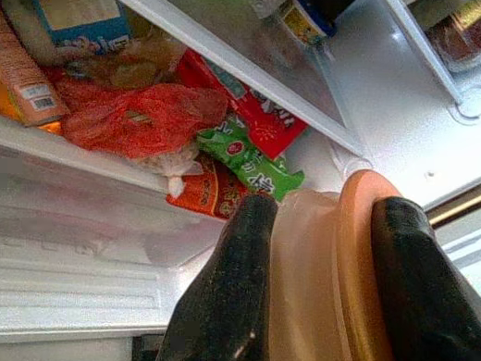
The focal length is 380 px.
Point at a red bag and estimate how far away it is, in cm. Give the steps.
Position in the image: (141, 123)
Opposite edges: (137, 157), (141, 89)
Size in the image = sqrt((141 - 137)**2 + (157 - 89)**2) = 68 px
Real size ~ 8.2 cm
Distance from the camera = focal length * real size / size in the image = 380 * 8.2 / 68 = 45.8 cm
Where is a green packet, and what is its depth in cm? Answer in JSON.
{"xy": [226, 142], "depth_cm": 51.6}
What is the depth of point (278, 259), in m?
0.08
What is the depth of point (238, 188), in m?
0.59
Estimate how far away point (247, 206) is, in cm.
9.3
